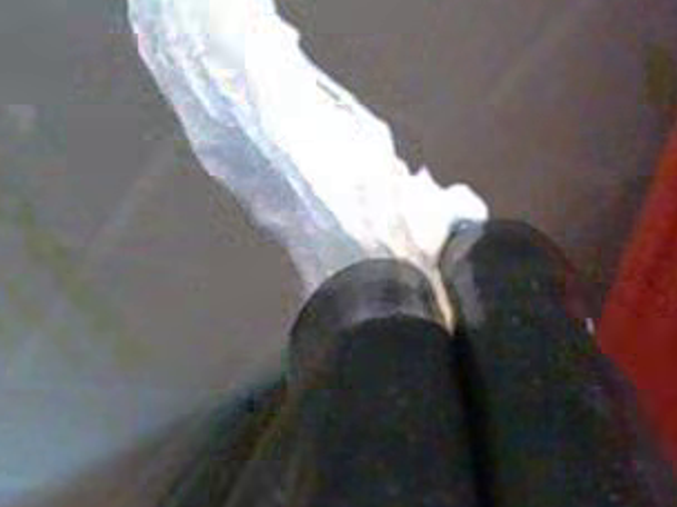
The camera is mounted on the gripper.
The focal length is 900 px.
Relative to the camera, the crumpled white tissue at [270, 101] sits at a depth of 0.11 m.
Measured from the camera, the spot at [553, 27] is 0.34 m away.
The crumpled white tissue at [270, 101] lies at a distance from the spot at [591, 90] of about 0.29 m.
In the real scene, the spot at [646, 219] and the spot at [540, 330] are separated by 0.29 m, point to point.
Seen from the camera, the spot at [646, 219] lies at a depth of 0.34 m.
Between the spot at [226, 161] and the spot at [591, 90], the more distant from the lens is the spot at [591, 90].
